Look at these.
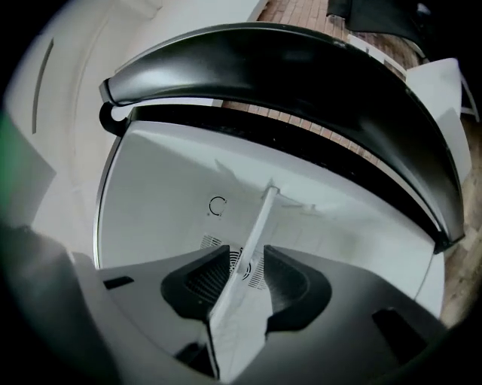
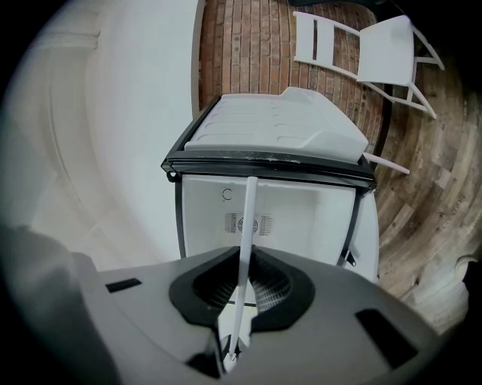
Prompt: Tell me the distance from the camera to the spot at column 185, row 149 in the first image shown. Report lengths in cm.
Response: 9.6 centimeters

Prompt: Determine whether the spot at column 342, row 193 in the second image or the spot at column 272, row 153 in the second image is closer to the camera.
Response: the spot at column 272, row 153 in the second image

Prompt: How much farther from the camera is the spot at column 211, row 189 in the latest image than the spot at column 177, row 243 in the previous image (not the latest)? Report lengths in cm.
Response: 15.4 centimeters

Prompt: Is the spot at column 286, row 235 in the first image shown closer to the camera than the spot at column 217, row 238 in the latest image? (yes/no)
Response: yes

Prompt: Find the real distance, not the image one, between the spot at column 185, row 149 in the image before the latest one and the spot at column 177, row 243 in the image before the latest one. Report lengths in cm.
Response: 22.9 centimeters

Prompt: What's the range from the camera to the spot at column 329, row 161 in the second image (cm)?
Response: 17.0 centimeters

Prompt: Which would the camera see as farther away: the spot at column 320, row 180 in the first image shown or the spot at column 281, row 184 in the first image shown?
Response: the spot at column 281, row 184 in the first image shown

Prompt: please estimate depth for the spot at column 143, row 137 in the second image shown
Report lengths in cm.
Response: 65.7 centimeters

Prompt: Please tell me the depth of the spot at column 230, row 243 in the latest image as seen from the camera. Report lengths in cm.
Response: 47.1 centimeters

